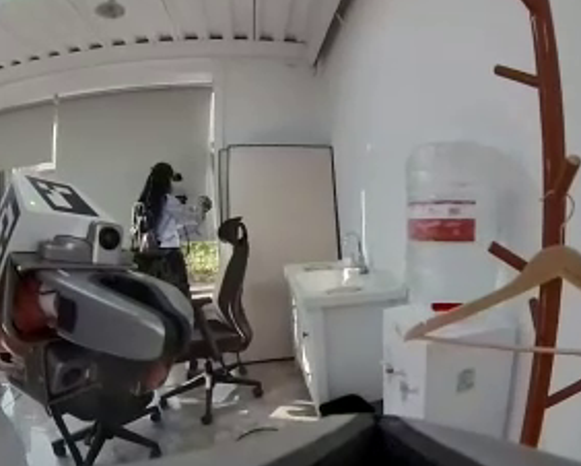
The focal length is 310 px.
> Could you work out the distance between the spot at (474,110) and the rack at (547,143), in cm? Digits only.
60.5
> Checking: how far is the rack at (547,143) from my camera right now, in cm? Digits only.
31.7
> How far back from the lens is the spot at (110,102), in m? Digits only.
3.196
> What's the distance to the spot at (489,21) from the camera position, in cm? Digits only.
70.4
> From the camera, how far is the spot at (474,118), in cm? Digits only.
81.8
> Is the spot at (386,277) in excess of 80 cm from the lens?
yes
